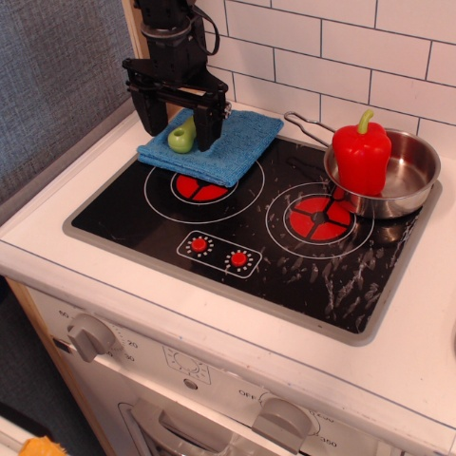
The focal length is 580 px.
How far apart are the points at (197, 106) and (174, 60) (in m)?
0.04
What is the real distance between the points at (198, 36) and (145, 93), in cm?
7.0
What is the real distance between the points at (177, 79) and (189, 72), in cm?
1.5
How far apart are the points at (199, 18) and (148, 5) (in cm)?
5.2
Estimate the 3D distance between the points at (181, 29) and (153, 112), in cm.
9.8
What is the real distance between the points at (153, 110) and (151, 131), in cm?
2.0
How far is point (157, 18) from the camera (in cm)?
45.1
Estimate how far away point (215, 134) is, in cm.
53.9
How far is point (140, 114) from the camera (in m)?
0.53
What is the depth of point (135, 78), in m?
0.51
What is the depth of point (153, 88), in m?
0.52
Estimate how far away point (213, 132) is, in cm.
53.4
